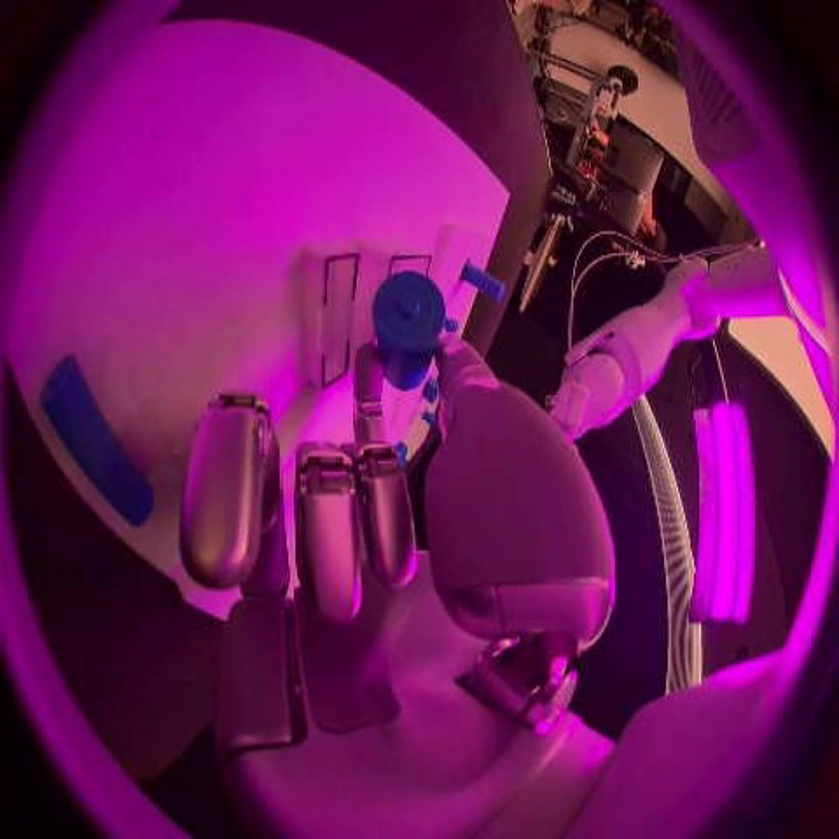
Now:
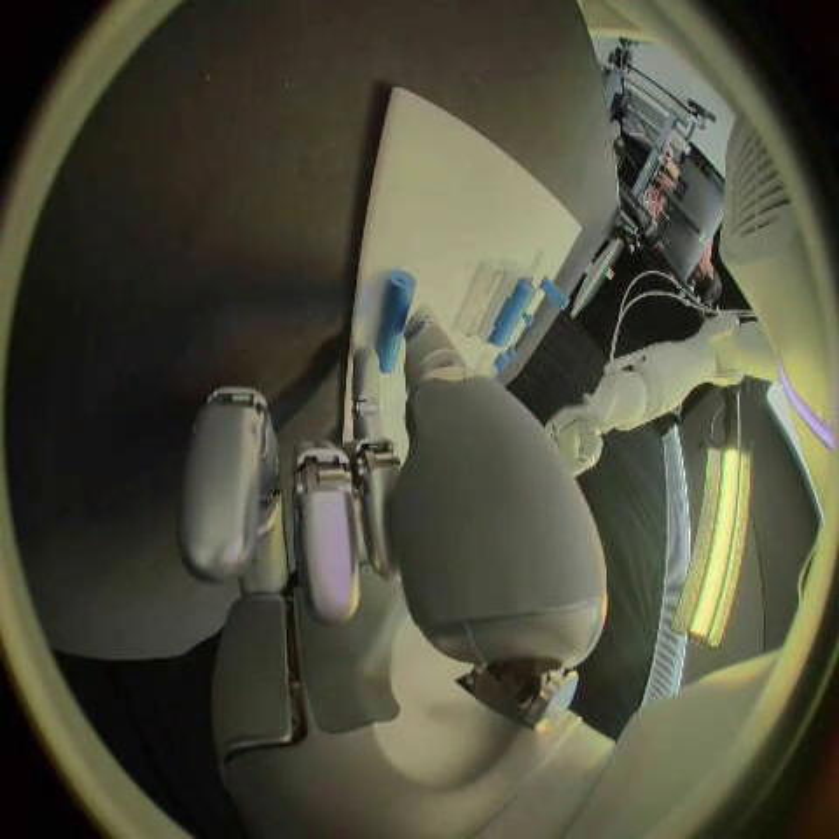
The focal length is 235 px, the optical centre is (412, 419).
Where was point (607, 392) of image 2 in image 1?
[575, 385]
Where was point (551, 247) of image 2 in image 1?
[467, 215]
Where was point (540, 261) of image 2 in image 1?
[453, 236]
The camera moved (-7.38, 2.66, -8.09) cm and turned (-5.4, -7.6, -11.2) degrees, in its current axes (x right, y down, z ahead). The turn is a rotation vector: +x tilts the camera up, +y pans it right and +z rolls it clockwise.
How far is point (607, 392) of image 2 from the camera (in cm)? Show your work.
Same point in image 1: (575, 385)
Lens distortion: too large to triangulate
Estimated depth ≈ 34.0 cm
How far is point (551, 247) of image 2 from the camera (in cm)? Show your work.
Same point in image 1: (467, 215)
Lens distortion: too large to triangulate
Estimated depth ≈ 23.0 cm
